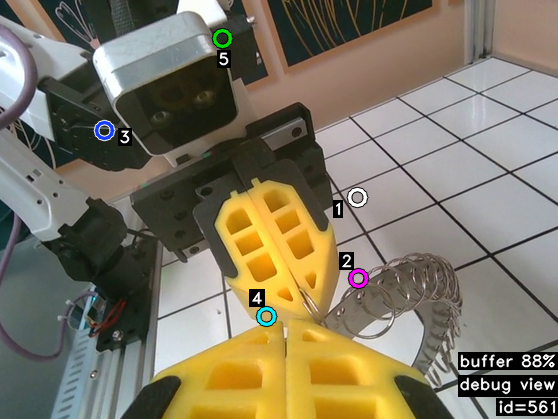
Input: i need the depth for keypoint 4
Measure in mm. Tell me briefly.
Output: I'd say 146 millimeters.
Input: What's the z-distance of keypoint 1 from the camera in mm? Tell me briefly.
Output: Around 502 millimeters.
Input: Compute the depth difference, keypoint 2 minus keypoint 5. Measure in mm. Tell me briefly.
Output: About 276 millimeters further away.
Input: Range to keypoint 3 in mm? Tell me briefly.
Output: I'd estimate 240 millimeters.
